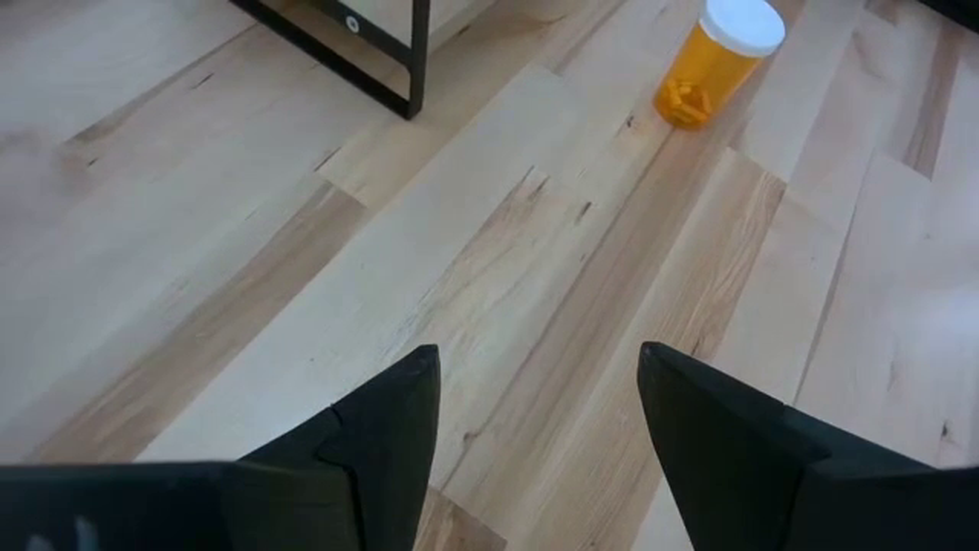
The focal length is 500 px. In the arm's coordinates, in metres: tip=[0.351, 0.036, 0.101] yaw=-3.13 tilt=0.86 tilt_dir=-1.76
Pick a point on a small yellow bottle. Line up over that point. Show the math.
Small yellow bottle: at (739, 29)
Where the gripper would land: (463, 448)
Error right in the image ≈ 0.126 m
Error up in the image ≈ 0.198 m
Image right, in the arm's axes = (cos(yaw), sin(yaw)) = (cos(-3.13), sin(-3.13)) = (-1.000, -0.012)
Image up, in the arm's axes = (-sin(yaw), cos(yaw)) = (0.012, -1.000)
Move = error right · image right + error up · image up = 0.126 · (-1.000, -0.012) + 0.198 · (0.012, -1.000) = (-0.124, -0.200) m
New position = tip + move = (0.351, 0.036) + (-0.124, -0.200) = (0.227, -0.164) m
Length of the move = √((-0.124)² + (-0.200)²) = 0.235 m
Lined up to begin with (within 0.02 m)? 0.235 ≥ 0.02, so no
